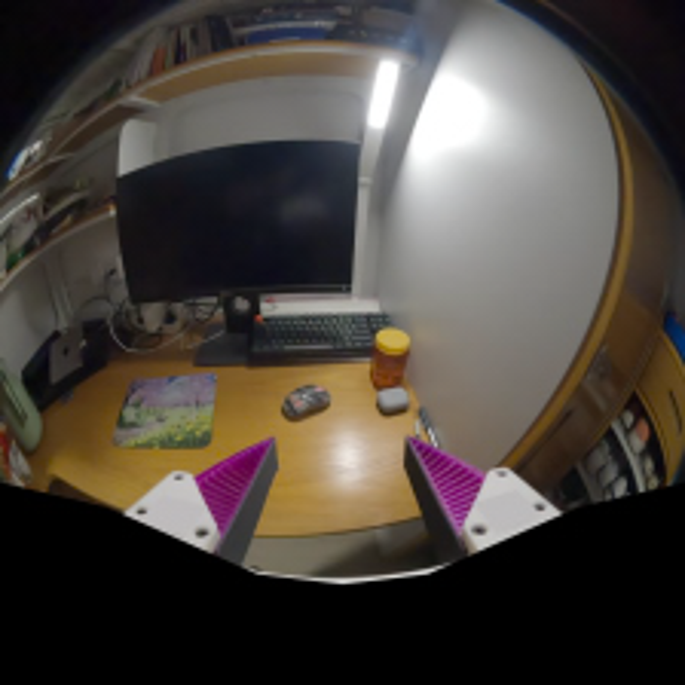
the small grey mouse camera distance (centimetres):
52.7
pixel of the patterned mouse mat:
<172, 411>
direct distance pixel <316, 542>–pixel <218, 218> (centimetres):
142.1
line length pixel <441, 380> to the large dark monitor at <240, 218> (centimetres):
51.0
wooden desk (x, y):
<322, 460>
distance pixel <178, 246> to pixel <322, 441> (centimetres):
50.7
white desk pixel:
not in the image
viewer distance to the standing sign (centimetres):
no standing sign in view
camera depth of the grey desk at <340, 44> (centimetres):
grey desk not found
